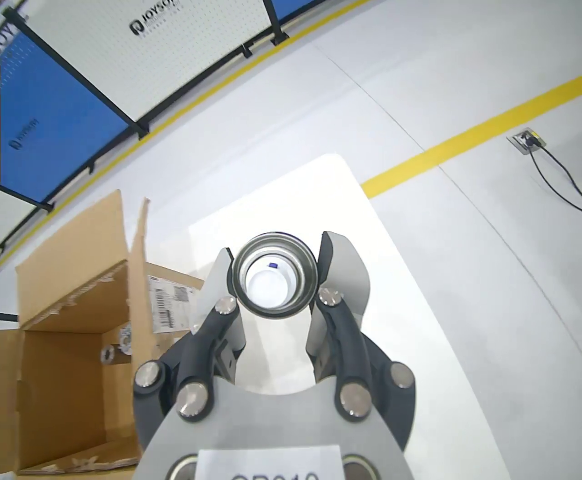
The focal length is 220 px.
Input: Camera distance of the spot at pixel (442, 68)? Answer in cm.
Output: 113.9 centimetres.
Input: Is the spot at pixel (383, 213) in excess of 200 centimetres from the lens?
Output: nope
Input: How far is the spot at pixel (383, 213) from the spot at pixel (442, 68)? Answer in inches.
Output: That's roughly 39.5 inches.
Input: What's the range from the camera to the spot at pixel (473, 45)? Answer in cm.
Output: The camera is 112.0 centimetres from the spot at pixel (473, 45).
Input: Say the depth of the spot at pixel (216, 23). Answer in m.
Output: The camera is 1.574 metres from the spot at pixel (216, 23).
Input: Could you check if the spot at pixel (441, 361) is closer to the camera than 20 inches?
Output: yep
